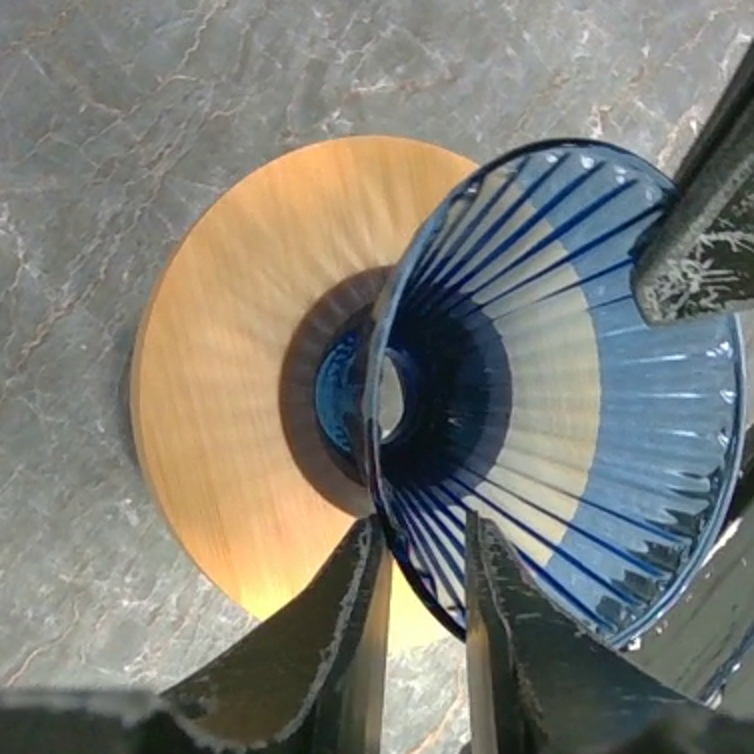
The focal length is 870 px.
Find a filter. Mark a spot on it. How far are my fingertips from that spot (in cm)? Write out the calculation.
Where the fingertips would meet: at (425, 538), depth: about 14.9 cm
Filter: at (549, 417), depth: about 20.8 cm
Ahead = object depth - fingertip depth = 20.8 - 14.9 = 5.9 cm
Right of the fingertips: about 2.9 cm
Down from the fingertips: about -2.2 cm
Distance = sqrt(ahead^2 + right^2 + down^2) = sqrt(5.9^2 + 2.9^2 + (-2.2)^2) = 6.9 cm
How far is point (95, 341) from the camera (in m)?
0.30
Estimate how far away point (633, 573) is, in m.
0.19
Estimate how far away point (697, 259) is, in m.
0.16
